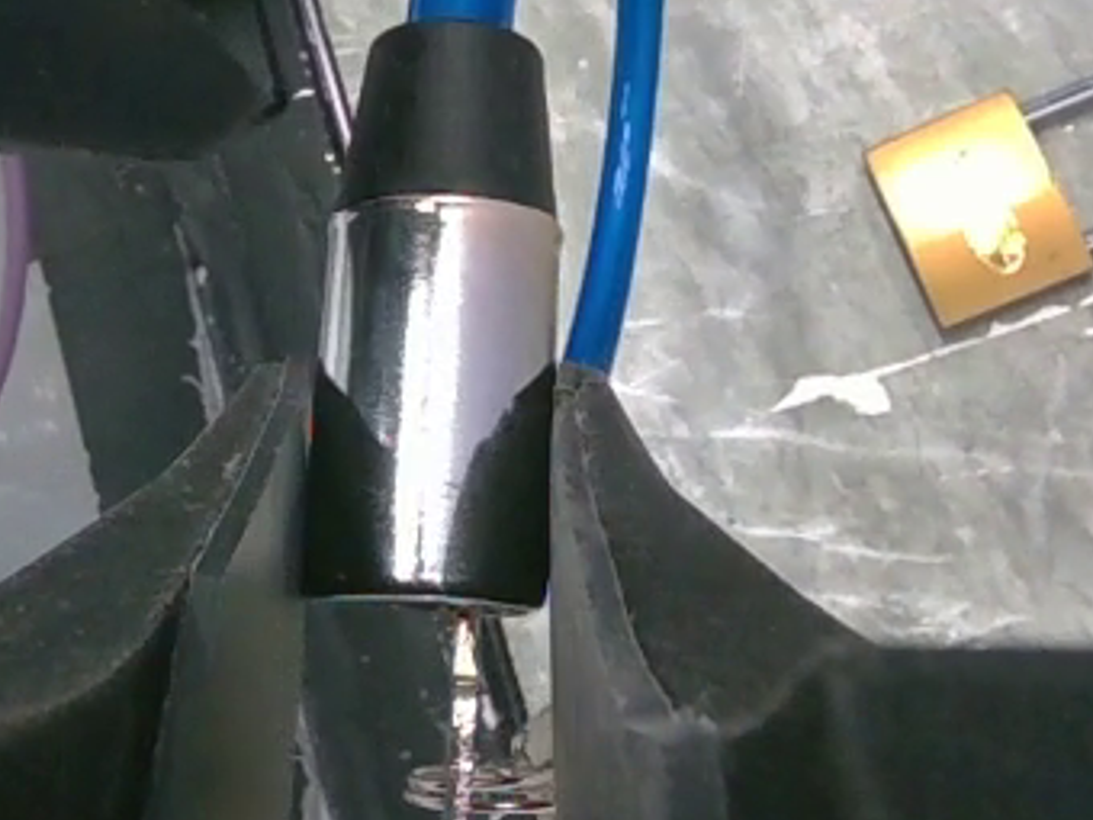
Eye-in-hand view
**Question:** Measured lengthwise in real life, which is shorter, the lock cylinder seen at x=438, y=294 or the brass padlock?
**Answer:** The lock cylinder

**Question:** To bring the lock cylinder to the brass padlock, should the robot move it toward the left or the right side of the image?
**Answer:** Right

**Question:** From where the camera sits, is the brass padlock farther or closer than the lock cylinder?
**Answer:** Farther

